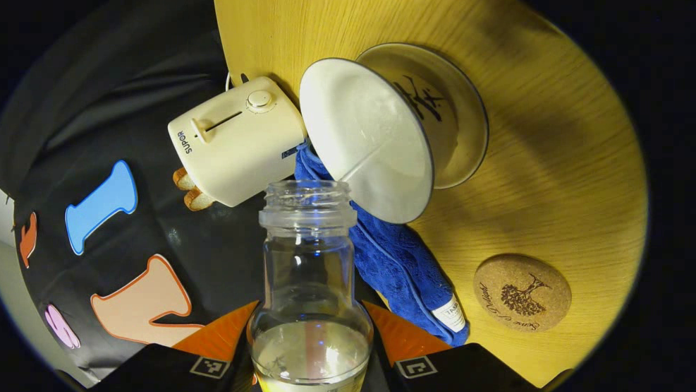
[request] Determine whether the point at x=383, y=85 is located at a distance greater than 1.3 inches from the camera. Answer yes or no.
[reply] Yes.
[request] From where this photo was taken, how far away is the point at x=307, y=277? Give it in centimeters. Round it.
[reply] Roughly 9 centimeters from the viewpoint.
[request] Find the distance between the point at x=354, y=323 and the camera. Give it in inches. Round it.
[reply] It's about 3 inches away.
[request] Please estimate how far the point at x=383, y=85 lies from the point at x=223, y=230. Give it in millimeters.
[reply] They're about 443 millimeters apart.
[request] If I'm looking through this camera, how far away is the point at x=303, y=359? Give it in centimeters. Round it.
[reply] Somewhere near 7 centimeters.
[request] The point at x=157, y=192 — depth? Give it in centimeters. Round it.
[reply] The point at x=157, y=192 sits about 38 centimeters away.
